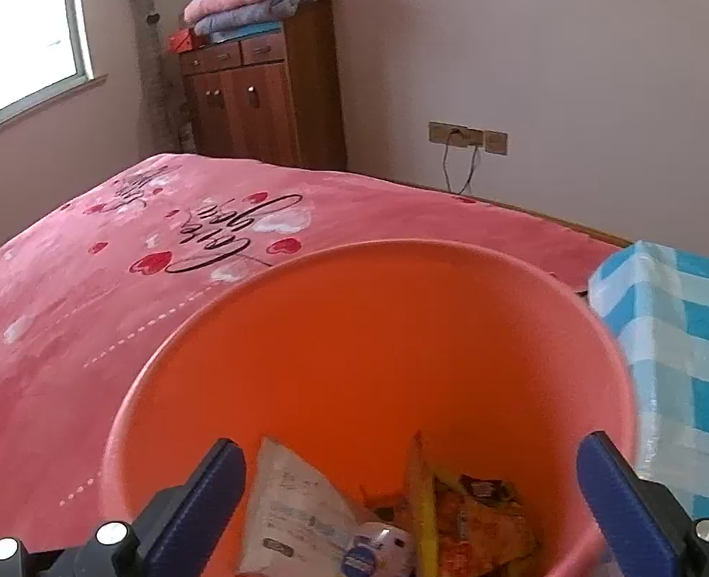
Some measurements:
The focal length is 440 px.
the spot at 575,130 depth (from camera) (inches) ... 51.6
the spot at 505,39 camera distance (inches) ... 50.9
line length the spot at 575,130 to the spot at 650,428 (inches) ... 54.2
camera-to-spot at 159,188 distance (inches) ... 43.5
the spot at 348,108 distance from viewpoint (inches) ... 75.2
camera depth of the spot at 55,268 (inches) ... 32.9
